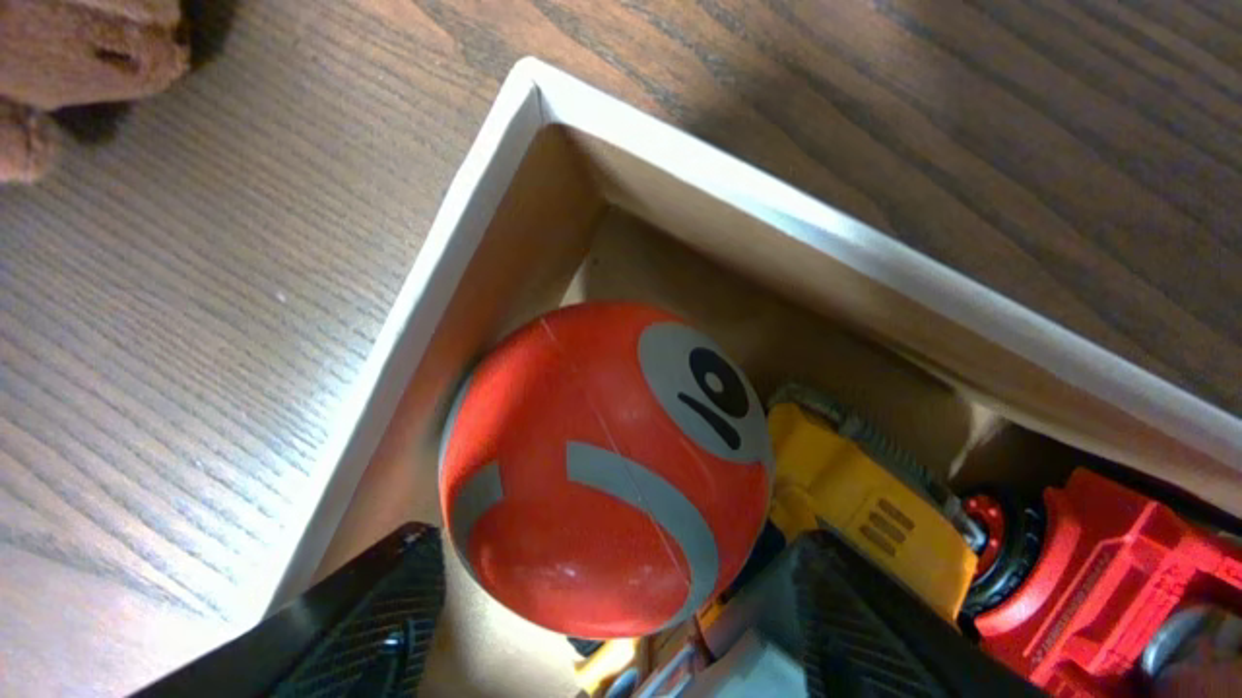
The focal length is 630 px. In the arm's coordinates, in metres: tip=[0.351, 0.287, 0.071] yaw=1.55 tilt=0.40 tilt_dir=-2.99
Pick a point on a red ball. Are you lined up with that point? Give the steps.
Red ball: pixel (606, 452)
Going straight down, the gripper lands at: (613, 577)
Gap right in the image ≈ -0.001 m
Gap up in the image ≈ 0.019 m
Image right, in the arm's axes = (cos(yaw), sin(yaw)) = (cos(1.55), sin(1.55)) = (0.021, 1.000)
Image up, in the arm's axes = (-sin(yaw), cos(yaw)) = (-1.000, 0.021)
Move = gap right * image right + gap up * image up = -0.001 * (0.021, 1.000) + 0.019 * (-1.000, 0.021) = (-0.019, -0.001) m
Target = tip + move = (0.351, 0.287) + (-0.019, -0.001) = (0.332, 0.286) m
Distance to move = sqrt((-0.019)^2 + (-0.001)^2) = 0.019 m
Lined up (within 0.02 m)? 0.019 < 0.02, so yes
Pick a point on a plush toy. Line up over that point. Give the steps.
Plush toy: pixel (92, 51)
Going straight down, the gripper lands at: (613, 577)
Gap right in the image ≈ -0.124 m
Gap up in the image ≈ 0.099 m
Image right, in the arm's axes = (cos(yaw), sin(yaw)) = (cos(1.55), sin(1.55)) = (0.021, 1.000)
Image up, in the arm's axes = (-sin(yaw), cos(yaw)) = (-1.000, 0.021)
Move = gap right * image right + gap up * image up = -0.124 * (0.021, 1.000) + 0.099 * (-1.000, 0.021) = (-0.102, -0.122) m
Target = tip + move = (0.351, 0.287) + (-0.102, -0.122) = (0.249, 0.165) m
Distance to move = sqrt((-0.102)^2 + (-0.122)^2) = 0.159 m
Already lined up (within 0.02 m)? 0.159 >= 0.02, so no
